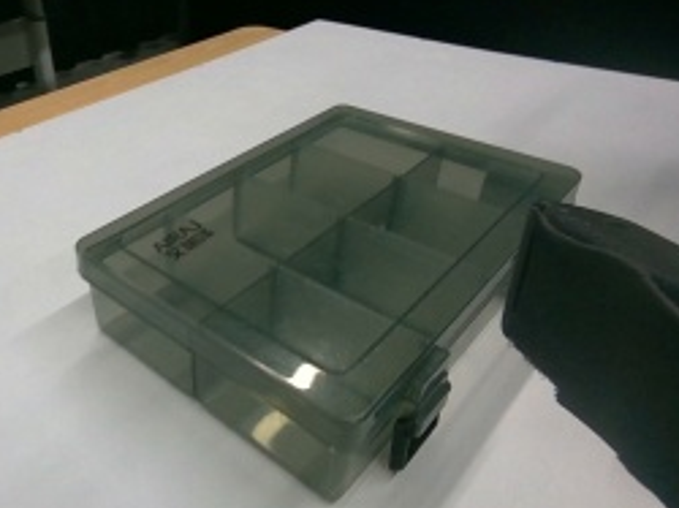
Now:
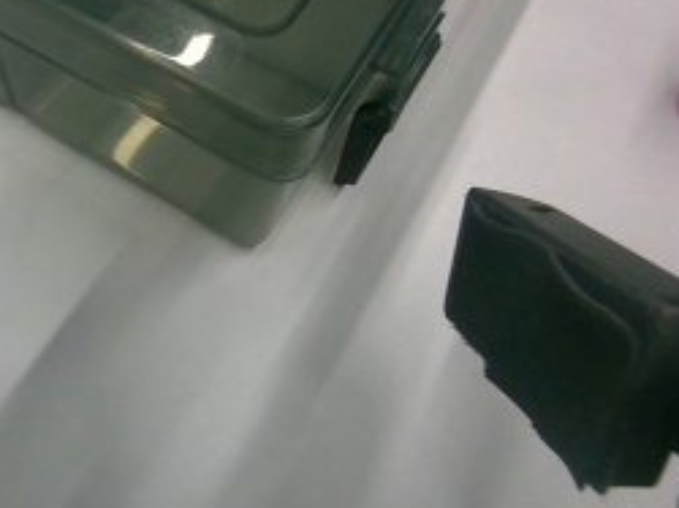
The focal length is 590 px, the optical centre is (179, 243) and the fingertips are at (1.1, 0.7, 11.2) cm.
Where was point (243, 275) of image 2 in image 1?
out of view
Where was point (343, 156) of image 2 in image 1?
[392, 450]
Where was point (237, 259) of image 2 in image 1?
out of view
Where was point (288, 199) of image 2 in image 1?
[356, 471]
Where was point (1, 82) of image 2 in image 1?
[191, 381]
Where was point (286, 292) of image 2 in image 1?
out of view
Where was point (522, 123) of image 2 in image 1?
[529, 447]
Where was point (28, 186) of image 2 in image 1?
[196, 443]
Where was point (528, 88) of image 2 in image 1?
[533, 424]
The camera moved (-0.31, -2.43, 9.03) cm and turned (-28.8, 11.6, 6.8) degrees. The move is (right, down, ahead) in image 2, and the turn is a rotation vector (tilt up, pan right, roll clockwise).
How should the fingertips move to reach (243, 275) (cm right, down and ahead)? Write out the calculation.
Same point in image 1: out of view, so can't triangulate
Depth ≈ 12.0 cm
Right of the camera = (x - centre x) × depth / focal length = (243 - 179) × 12.0 / 590 = 1.3 cm
Down from the camera = (y - centre y) × depth / focal length = (275 - 243) × 12.0 / 590 = 0.7 cm
Offset = (right, down, depth) - fingertips = (1.3, 0.7, 12.0) - (1.1, 0.7, 11.2) = (0.2, 0.0, 0.8) cm
Is that point where the fingertips would close? maybe
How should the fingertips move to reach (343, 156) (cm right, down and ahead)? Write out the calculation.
Same point in image 1: (392, 450)
Lens distortion: small
Without the rotation = (392, 450) rotated by (28.8, -11.6, -6.8) degrees = (262, 124)
Parallax in x = 262 - 343 = -81 px
Pixels from centre = 262 - 179 = 83 px
Depth = (focal length × move right - pixels from centre × move ahead) / parallax = (590 × (-0.31) - 83 × 9.03) / (-81) = (-182.9 - 749.49) / (-81) = -932.39 / (-81) = 11.5 cm
Right of the camera = (x - centre x) × depth / focal length = (343 - 179) × 11.5 / 590 = 3.2 cm
Down from the camera = (y - centre y) × depth / focal length = (156 - 243) × 11.5 / 590 = -1.7 cm
Offset = (right, down, depth) - fingertips = (3.2, -1.7, 11.5) - (1.1, 0.7, 11.2) = (2.1, -2.4, 0.3) cm
Is that point where the fingertips would close? no
